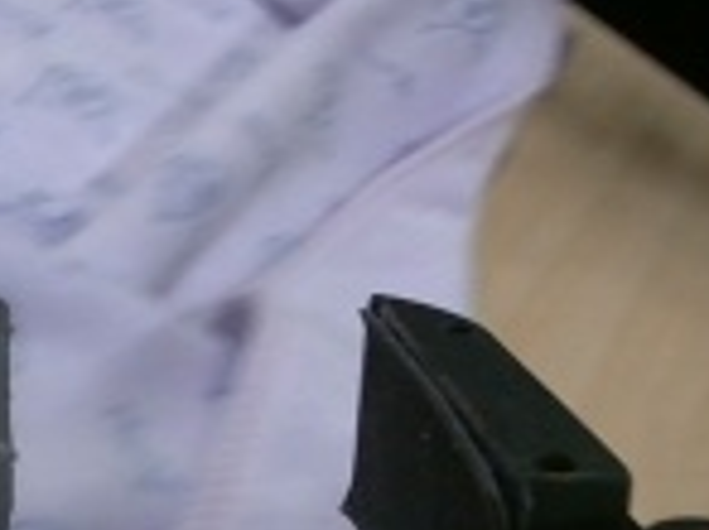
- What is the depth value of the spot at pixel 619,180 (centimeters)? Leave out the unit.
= 46.1
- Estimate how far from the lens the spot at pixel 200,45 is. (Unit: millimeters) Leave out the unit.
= 356
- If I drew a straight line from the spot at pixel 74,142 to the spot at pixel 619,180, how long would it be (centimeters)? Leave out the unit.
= 25.2
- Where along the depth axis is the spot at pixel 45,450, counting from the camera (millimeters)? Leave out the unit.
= 208
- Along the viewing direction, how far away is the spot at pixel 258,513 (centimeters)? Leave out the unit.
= 23.0
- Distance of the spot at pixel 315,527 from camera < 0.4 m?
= yes
